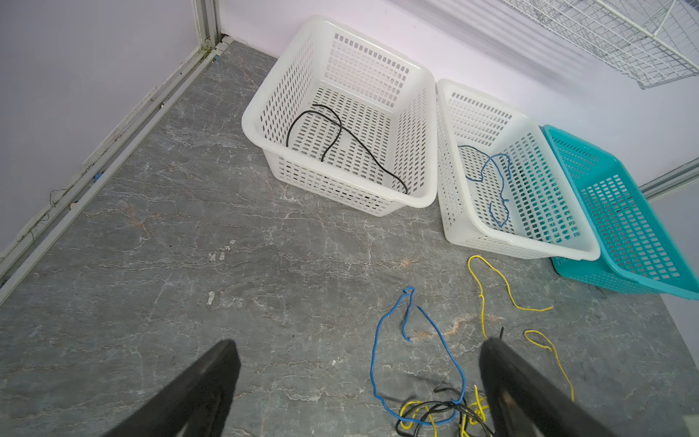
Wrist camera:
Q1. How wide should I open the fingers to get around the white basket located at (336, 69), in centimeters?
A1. approx. 26.4 centimeters

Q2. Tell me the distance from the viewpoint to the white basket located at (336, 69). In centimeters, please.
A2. approx. 52.1 centimeters

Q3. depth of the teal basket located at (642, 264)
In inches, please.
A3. approx. 20.9 inches

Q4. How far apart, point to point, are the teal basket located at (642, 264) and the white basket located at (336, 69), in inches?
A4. approx. 30.3 inches

